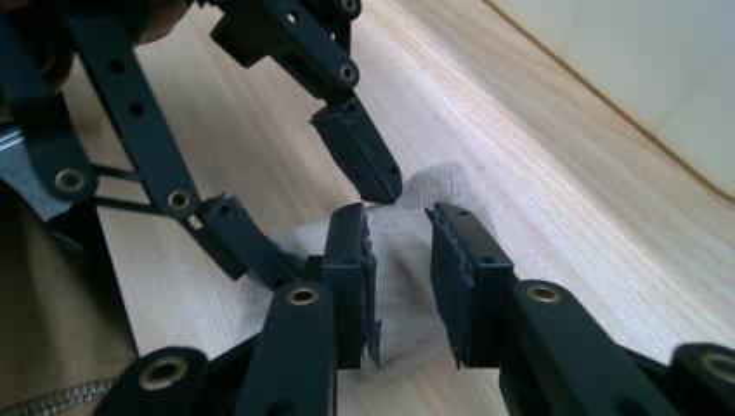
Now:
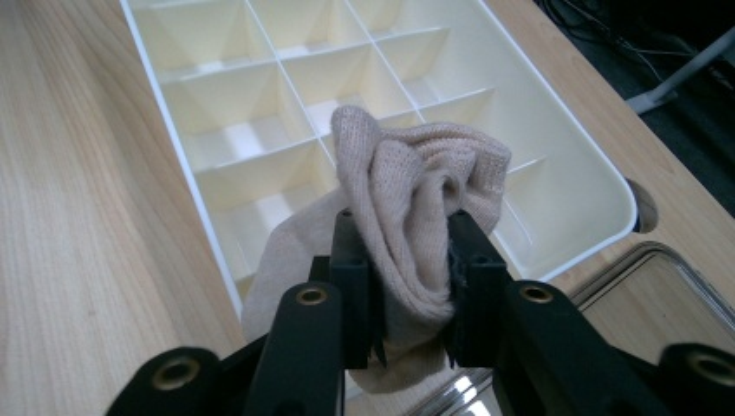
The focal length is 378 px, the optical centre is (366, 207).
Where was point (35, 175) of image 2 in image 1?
[368, 62]
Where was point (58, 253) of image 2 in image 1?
[421, 120]
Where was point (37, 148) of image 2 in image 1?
[358, 41]
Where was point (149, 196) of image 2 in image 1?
[481, 62]
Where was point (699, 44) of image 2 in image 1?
out of view
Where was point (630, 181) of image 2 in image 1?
out of view
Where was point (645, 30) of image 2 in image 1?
out of view
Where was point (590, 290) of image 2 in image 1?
out of view
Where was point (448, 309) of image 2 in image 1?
moved
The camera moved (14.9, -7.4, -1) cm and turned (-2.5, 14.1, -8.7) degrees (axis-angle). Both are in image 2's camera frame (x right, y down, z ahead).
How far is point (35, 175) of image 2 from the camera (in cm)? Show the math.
Match in image 1: (368, 62)
Lens distortion: small
With the camera's turn undone = (368, 62) rotated by (2.5, -14.1, 8.7) degrees = (297, 34)
Disparity in x = 297 - 35 = 262 px
Pixels from centre = 297 - 366 = -69 px
Depth = (focal length * move right - pixels from centre * move ahead) / disparity = (378 * 14.9 - (-69) * (-1)) / 262 = (5632.2 - 69) / 262 = 5563.2 / 262 = 21.2 cm
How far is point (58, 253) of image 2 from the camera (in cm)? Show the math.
Match in image 1: (421, 120)
Lens distortion: small
With the camera's turn undone = (421, 120) rotated by (2.5, -14.1, 8.7) degrees = (342, 106)
Disparity in x = 342 - 58 = 284 px
Pixels from centre = 342 - 366 = -24 px
Depth = (focal length * move right - pixels from centre * move ahead) / disparity = (378 * 14.9 - (-24) * (-1)) / 284 = (5632.2 - 24) / 284 = 5608.2 / 284 = 19.7 cm
